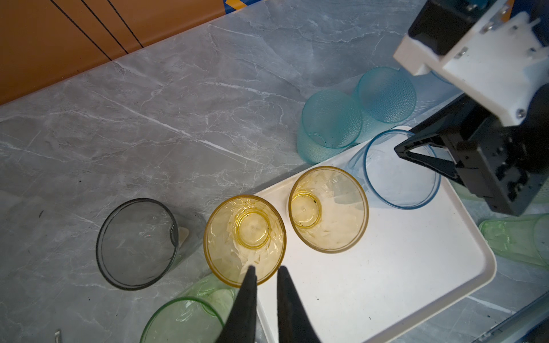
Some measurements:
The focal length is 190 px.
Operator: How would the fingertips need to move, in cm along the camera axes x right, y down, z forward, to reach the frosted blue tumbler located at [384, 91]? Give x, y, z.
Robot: (16.0, -14.9, 16.9)
